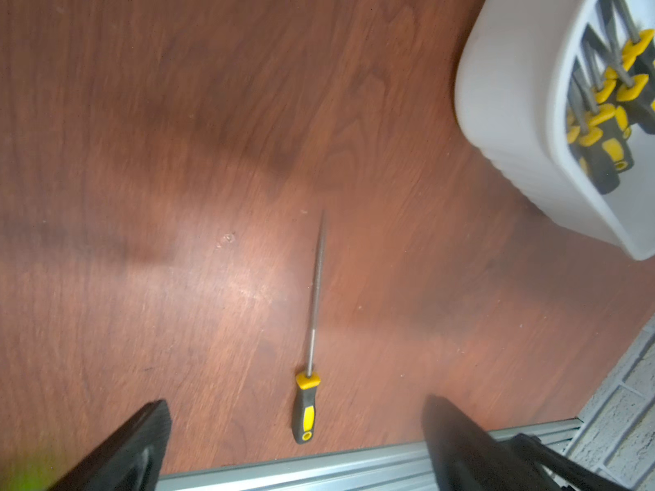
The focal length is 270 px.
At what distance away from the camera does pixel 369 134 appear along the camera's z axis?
0.165 meters

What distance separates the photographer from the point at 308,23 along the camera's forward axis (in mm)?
130

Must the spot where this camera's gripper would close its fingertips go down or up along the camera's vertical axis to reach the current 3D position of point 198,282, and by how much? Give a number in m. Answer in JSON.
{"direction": "up", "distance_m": 0.034}

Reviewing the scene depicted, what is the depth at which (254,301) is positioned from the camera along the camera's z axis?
16.6 cm

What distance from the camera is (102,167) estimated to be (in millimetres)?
108

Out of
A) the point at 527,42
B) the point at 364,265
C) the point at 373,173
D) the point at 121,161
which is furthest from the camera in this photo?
the point at 364,265

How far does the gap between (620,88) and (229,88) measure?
0.295 meters

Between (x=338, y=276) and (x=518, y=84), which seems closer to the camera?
(x=518, y=84)

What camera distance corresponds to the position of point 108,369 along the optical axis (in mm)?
136

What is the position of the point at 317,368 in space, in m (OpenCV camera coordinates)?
(-0.009, 0.090, 0.214)

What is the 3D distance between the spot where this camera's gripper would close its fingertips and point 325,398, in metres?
0.153

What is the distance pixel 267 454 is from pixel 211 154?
22.4 cm

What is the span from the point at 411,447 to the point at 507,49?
36.5 centimetres

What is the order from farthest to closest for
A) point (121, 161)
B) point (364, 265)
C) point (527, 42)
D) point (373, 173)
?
1. point (364, 265)
2. point (373, 173)
3. point (527, 42)
4. point (121, 161)

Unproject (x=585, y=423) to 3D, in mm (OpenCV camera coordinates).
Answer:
(554, 361, 651)

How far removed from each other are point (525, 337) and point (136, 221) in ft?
1.401

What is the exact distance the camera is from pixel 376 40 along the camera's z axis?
5.83 inches

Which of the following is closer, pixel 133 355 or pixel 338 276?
pixel 133 355

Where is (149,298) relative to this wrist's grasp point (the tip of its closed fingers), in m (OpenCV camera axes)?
(-0.083, -0.026, 0.041)

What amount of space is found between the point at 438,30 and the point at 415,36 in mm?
16

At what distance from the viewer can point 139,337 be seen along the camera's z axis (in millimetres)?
139

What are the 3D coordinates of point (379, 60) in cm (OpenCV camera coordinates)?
(2.6, -9.2, 15.2)

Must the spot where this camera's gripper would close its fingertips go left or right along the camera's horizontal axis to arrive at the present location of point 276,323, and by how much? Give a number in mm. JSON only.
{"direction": "left", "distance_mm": 24}

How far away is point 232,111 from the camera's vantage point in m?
0.126

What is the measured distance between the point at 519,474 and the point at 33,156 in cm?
17.9

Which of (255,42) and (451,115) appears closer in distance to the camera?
(255,42)

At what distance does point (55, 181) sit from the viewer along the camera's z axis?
102 mm
